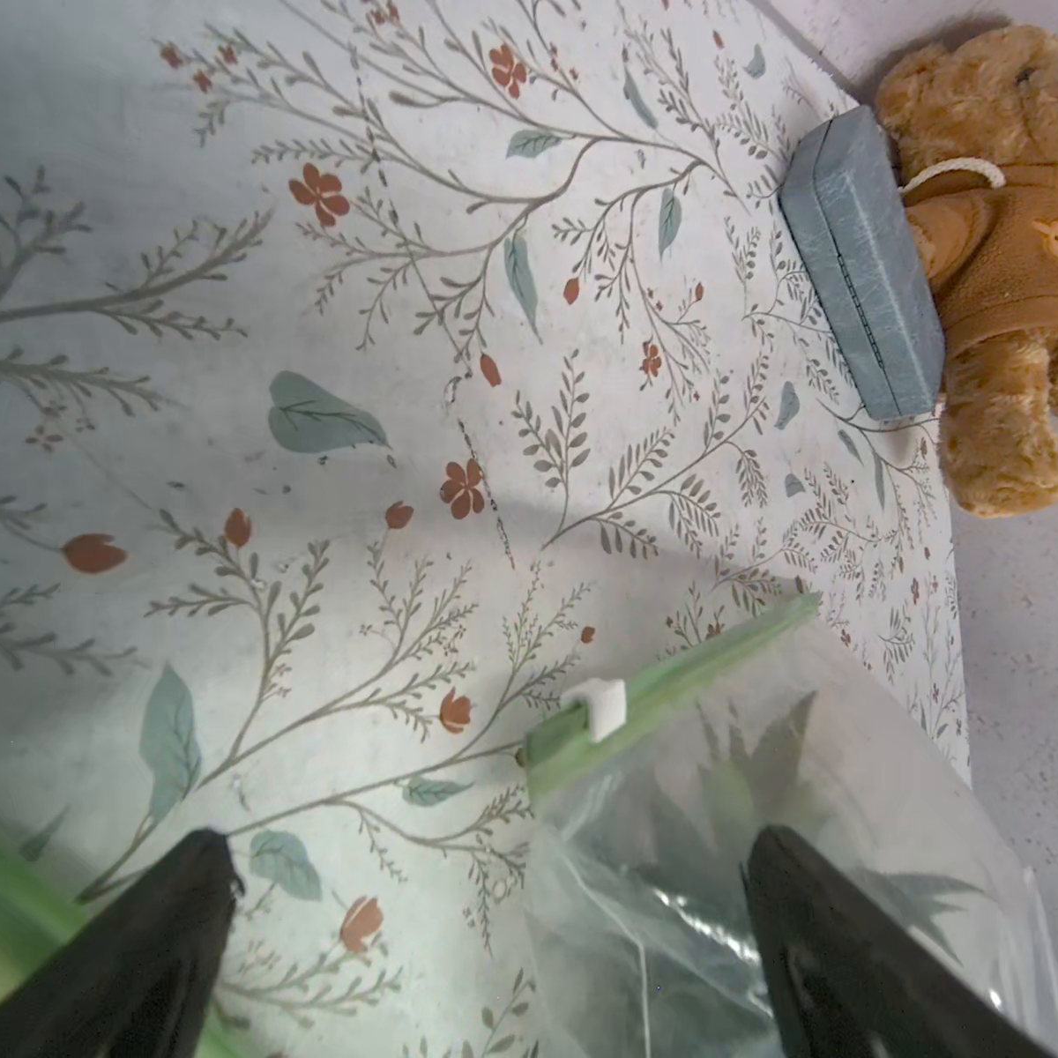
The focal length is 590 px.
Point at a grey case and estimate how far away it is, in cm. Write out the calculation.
Location: (843, 207)
Opposite edges: (819, 127), (904, 415)
Size in pixels = √((904 - 819)² + (415 - 127)²) = 300 px
True size ≈ 16.2 cm
Distance from the camera = focal length × true size / size in pixels = 590 × 16.2 / 300 = 31.9 cm
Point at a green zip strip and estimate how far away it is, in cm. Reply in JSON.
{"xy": [561, 755], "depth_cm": 17.9}
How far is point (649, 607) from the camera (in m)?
0.22
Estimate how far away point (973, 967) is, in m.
0.18
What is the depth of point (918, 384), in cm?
34.5
